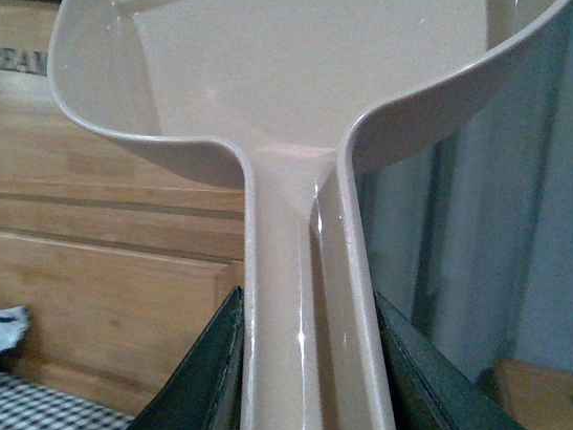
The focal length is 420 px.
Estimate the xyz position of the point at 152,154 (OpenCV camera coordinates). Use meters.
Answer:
(-0.043, -0.019, 0.133)

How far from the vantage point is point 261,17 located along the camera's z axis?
22.3 centimetres

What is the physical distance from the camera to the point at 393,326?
3.23 inches

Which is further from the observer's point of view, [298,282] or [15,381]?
[15,381]

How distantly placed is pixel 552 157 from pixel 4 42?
0.907m

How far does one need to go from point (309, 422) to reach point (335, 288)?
0.028 meters

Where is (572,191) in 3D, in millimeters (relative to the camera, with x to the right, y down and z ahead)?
(494, -41, 740)

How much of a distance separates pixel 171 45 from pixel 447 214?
67.2 centimetres

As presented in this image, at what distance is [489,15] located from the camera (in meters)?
0.180

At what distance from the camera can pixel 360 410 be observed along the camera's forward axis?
0.255 ft

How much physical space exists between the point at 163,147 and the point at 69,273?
0.600 metres

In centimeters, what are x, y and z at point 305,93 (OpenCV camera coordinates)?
(0.9, -5.8, 20.1)

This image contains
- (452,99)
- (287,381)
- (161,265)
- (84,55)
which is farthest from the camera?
(161,265)

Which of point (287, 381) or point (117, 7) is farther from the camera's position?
point (117, 7)

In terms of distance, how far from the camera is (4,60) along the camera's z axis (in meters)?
0.609

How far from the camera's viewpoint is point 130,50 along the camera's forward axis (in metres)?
0.237

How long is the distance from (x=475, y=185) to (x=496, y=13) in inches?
25.55

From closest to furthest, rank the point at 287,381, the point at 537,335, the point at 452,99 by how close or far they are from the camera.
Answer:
1. the point at 287,381
2. the point at 452,99
3. the point at 537,335

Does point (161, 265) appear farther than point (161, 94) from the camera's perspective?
Yes

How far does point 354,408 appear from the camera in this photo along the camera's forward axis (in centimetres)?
8.1

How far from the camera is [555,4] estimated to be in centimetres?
11.1

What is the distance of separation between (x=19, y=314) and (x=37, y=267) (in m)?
0.087

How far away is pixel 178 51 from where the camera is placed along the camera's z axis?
9.23 inches
